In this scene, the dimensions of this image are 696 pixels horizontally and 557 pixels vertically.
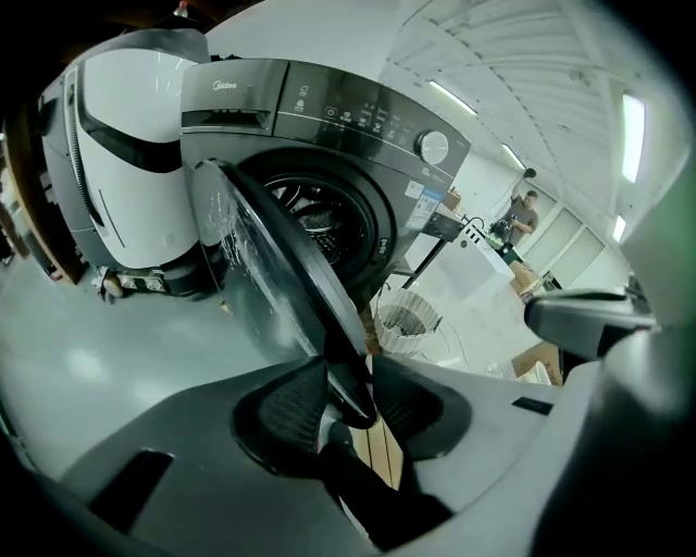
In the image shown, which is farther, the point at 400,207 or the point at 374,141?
the point at 400,207

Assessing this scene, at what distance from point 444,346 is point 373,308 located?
3.398 feet

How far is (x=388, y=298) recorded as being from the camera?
110.4 cm

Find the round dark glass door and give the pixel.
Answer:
(261, 261)

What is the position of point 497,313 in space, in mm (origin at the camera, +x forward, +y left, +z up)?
(2046, -2328, -613)

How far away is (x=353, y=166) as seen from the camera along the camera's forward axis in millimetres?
285

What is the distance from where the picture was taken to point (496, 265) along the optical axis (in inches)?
67.91

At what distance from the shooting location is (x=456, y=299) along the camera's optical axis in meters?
1.951

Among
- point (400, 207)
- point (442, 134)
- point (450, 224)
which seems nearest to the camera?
point (442, 134)

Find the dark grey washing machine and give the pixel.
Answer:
[359,120]

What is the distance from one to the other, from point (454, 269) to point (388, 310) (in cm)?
166.0

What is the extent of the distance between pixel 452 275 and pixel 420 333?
5.180 ft

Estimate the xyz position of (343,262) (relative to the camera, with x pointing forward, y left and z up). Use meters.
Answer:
(0.519, 0.020, 0.039)

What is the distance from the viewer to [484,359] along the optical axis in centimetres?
144.7

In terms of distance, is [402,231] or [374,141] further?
[402,231]

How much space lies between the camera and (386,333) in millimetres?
789

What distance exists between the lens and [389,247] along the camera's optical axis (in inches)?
18.02

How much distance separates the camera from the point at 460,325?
1672 mm

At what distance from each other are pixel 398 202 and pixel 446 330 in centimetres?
170.0
